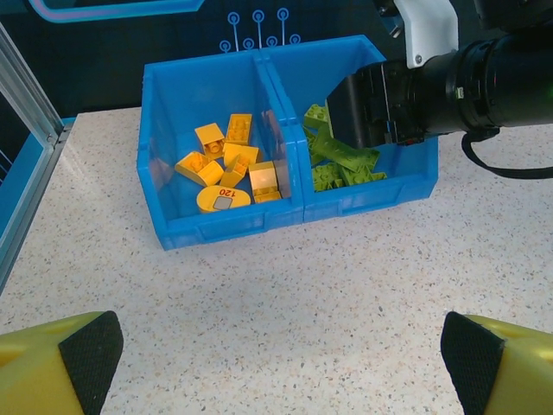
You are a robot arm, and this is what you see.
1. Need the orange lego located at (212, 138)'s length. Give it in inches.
1.9 in.
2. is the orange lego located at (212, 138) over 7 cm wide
No.
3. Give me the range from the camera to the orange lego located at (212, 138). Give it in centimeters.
45.6 cm.
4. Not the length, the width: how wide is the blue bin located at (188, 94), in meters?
0.151 m.
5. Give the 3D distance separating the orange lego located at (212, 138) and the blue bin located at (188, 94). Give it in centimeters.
7.2 cm.
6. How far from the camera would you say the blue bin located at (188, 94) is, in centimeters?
46.3 cm.
